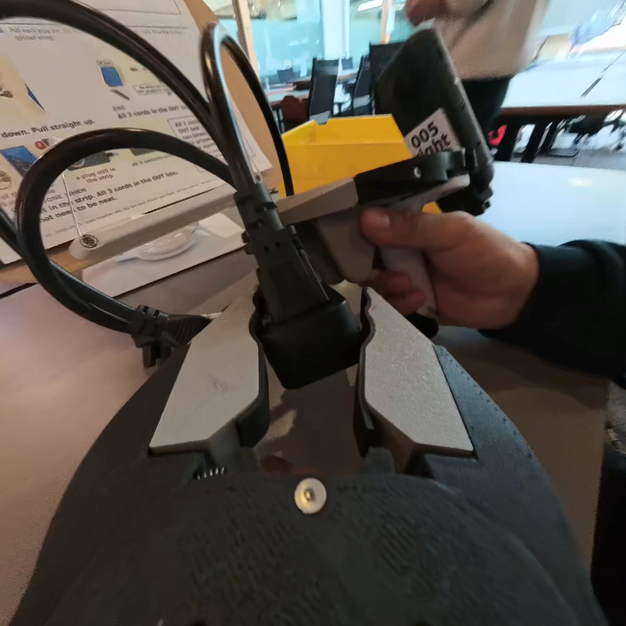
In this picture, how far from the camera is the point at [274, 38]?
460.1 cm
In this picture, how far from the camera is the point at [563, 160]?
259.5 cm
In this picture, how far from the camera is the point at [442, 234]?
16.1 cm
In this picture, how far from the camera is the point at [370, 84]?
300.5 cm
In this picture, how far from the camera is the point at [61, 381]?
23.4 cm
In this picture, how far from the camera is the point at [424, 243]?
16.5 cm
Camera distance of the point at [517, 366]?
20.3 cm
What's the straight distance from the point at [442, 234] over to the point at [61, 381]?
33.1 cm
